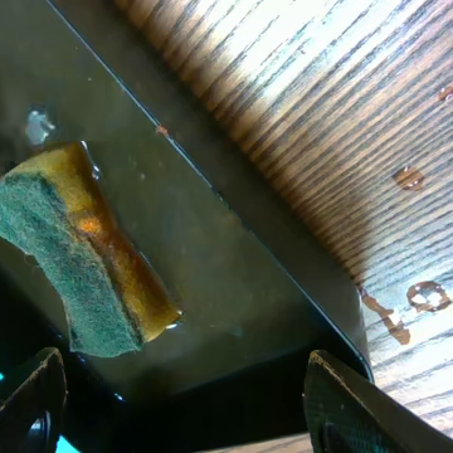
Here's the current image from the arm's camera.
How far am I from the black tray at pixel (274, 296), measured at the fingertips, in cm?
roughly 8.3 centimeters

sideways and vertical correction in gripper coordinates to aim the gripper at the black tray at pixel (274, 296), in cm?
right by 3.8 centimeters; down by 2.6 centimeters

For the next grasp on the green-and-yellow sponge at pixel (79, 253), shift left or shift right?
left

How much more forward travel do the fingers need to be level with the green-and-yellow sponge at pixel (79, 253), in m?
roughly 0.077 meters

